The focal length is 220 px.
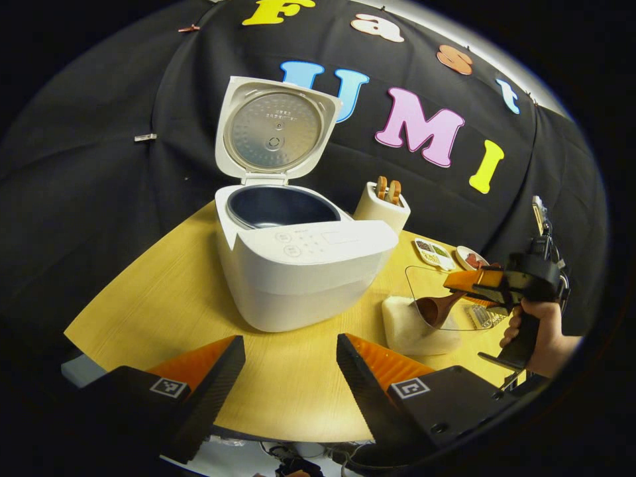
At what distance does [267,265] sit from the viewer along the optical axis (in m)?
0.197

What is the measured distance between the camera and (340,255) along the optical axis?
0.745 ft

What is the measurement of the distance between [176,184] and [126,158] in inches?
10.95

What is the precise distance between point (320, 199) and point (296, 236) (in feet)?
0.766

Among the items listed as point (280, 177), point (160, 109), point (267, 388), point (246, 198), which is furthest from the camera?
point (160, 109)

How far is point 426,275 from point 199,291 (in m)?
0.593

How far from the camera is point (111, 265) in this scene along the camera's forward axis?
0.526m

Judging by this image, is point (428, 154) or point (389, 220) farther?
point (428, 154)

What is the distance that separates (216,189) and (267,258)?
750 mm

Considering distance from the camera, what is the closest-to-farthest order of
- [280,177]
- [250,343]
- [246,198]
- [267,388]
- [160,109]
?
[267,388]
[250,343]
[246,198]
[280,177]
[160,109]

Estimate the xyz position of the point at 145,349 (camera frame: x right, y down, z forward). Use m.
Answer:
(-0.245, 0.187, 0.190)

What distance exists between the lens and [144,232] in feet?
2.255

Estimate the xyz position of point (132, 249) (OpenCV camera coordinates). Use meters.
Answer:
(-0.770, 0.048, 0.634)

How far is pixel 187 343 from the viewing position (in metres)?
0.234

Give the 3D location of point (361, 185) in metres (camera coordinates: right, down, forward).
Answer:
(0.174, -0.236, 0.798)

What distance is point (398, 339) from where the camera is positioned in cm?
31.2

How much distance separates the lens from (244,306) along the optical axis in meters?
0.261

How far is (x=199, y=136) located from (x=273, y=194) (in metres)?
0.553

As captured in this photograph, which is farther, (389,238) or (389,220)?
(389,220)

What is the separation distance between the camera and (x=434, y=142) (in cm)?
68.3

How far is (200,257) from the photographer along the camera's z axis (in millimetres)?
405

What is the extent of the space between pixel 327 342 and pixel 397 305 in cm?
16.9

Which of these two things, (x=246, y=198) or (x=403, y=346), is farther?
(x=246, y=198)
